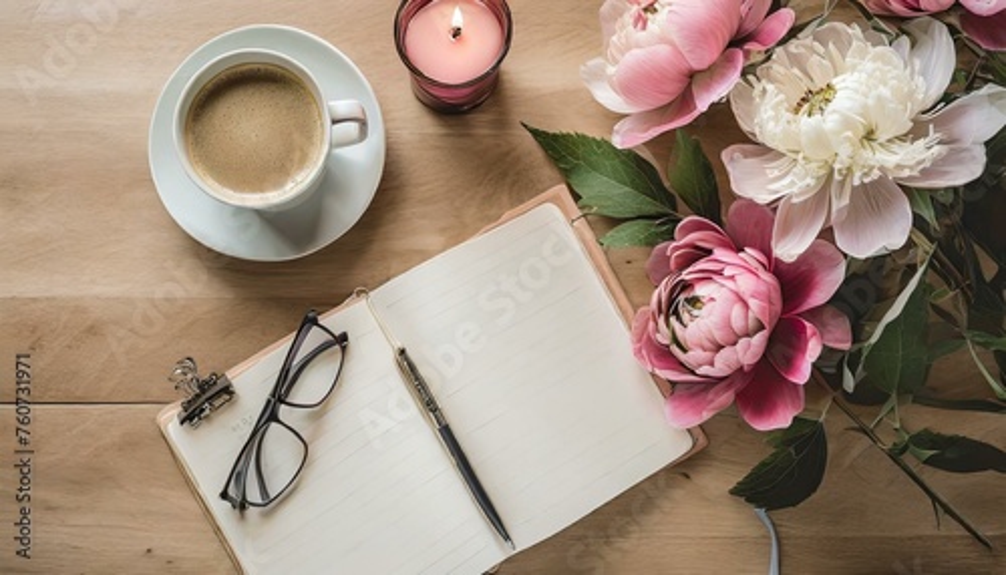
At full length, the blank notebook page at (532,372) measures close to 183 mm.
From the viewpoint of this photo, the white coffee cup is 920 mm away.
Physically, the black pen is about 141 mm in length.
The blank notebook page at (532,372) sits 948 mm from the camera.
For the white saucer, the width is 145 mm.
